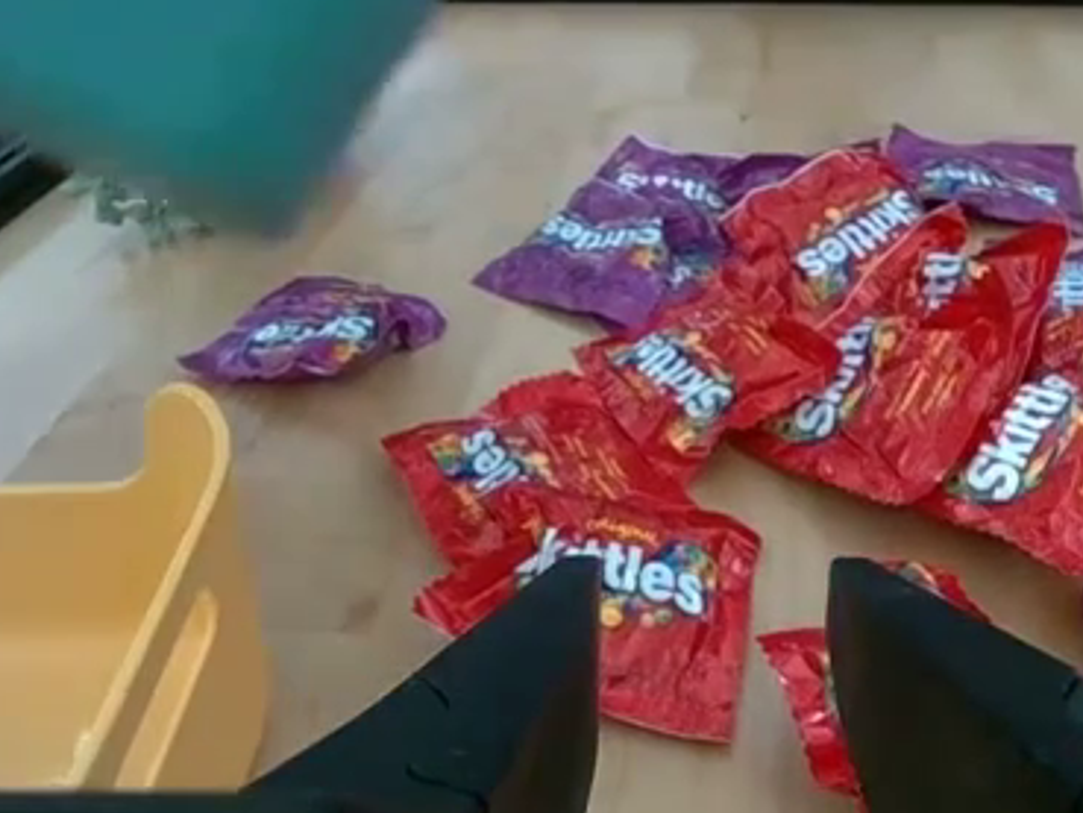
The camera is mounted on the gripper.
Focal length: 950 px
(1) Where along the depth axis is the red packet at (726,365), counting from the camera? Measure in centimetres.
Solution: Depth: 30.3cm.
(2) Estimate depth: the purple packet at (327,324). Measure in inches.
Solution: It's about 13.2in away.
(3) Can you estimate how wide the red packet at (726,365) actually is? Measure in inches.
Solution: I'd put it at 2.5in.
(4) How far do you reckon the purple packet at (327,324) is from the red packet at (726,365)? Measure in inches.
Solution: About 5.6in.
